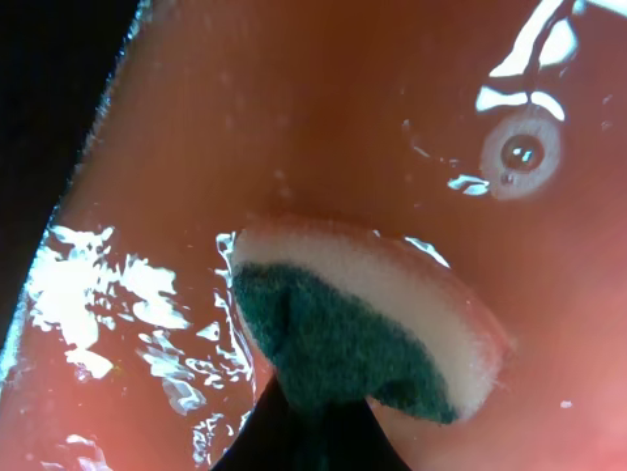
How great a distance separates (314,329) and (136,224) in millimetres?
40

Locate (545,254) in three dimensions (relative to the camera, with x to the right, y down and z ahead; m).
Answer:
(0.042, 0.003, 0.076)

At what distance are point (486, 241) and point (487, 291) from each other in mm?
10

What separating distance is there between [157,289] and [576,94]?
0.08 metres

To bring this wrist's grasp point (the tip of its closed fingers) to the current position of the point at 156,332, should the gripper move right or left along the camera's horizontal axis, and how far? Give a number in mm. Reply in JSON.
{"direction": "left", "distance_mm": 33}

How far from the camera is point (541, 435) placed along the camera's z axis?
0.304 feet

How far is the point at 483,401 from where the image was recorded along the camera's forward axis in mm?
89

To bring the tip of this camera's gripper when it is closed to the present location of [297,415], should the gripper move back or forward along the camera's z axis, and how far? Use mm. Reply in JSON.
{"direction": "back", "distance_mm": 22}

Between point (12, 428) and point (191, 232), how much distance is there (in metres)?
0.09

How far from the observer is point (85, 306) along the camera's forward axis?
0.10 metres

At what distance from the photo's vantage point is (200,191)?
79 millimetres

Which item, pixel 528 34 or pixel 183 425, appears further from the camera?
pixel 183 425

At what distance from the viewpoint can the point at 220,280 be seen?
0.09 meters

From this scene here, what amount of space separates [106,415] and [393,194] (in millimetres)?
93

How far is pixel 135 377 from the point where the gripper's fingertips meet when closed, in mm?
41

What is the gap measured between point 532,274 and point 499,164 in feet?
0.07

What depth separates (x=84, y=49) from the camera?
0.07 meters

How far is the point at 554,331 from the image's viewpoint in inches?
3.22

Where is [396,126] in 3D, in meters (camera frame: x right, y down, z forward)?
(0.014, -0.018, 0.071)

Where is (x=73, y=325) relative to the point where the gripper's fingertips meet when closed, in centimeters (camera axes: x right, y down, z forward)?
(-5.5, -1.3, 0.3)

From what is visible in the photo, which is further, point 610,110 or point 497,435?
point 497,435

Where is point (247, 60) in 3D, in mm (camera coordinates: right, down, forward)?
(-11, -29, 69)

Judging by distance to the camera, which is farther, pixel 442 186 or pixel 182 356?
pixel 182 356

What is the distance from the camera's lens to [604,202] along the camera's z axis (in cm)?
7.2

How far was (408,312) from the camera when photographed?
0.267 feet
